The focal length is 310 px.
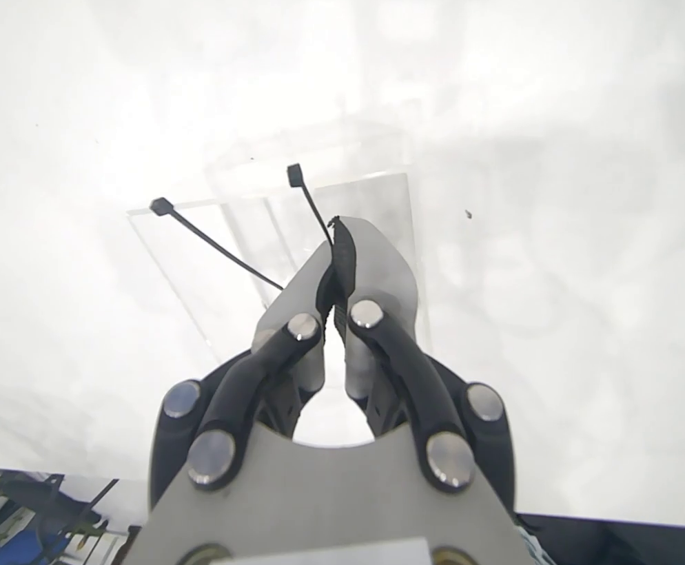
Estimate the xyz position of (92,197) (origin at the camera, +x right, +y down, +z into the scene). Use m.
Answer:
(-0.118, -0.042, 0.148)

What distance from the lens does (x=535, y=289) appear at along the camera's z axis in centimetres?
13.3

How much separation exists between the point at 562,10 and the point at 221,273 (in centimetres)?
17.1

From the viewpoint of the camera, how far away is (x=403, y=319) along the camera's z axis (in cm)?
9.1

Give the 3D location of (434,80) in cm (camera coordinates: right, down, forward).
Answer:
(3.0, -6.5, 8.8)

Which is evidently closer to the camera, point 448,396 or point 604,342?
point 448,396

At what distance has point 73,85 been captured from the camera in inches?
4.40

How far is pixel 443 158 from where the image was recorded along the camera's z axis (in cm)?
10.4

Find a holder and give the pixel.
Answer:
(376, 207)

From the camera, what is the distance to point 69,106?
0.388ft

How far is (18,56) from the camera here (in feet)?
0.354

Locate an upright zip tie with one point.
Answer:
[307, 196]

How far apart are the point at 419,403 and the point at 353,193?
0.267ft

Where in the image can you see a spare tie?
(198, 235)

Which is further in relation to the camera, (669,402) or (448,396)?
(669,402)

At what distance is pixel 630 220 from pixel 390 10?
0.364ft

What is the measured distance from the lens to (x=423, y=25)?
7.9 centimetres

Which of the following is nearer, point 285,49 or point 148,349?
point 285,49

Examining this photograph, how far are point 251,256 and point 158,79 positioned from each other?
81mm

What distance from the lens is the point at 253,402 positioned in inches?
2.83
